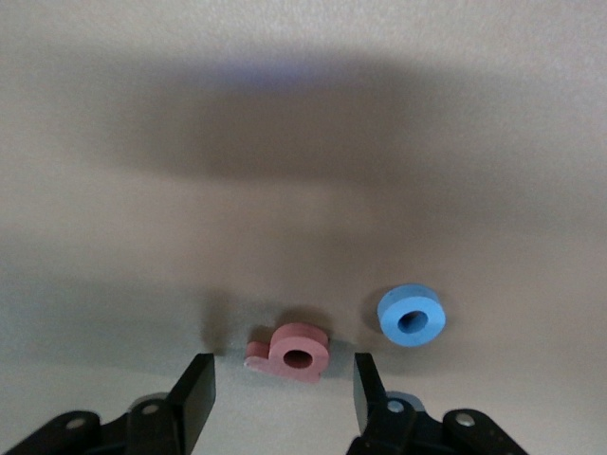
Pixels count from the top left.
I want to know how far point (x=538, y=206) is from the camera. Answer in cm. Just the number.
12.4
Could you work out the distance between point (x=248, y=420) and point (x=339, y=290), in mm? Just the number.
86
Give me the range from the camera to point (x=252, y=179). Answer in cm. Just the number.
11.9
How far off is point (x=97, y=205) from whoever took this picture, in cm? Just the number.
12.3
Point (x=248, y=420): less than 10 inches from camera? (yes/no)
yes
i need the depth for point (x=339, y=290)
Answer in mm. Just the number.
139
